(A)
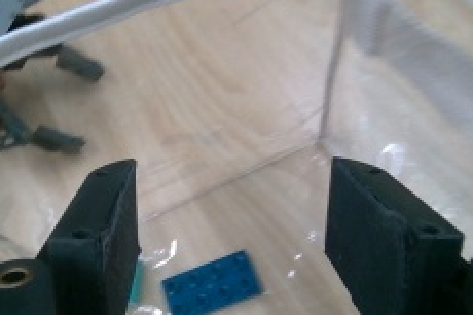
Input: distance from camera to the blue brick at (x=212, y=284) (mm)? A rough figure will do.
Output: 306
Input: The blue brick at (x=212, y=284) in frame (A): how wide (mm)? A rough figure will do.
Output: 30
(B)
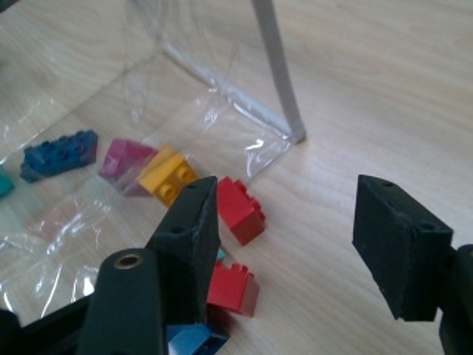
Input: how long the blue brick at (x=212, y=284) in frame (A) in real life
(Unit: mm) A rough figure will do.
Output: 64
